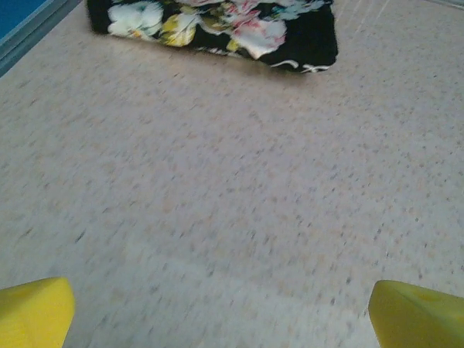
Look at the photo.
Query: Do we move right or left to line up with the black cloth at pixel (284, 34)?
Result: right
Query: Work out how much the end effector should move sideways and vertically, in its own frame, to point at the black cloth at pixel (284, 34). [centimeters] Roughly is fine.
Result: 6 right, 7 up
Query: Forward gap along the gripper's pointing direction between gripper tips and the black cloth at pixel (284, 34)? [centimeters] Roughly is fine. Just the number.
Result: 24
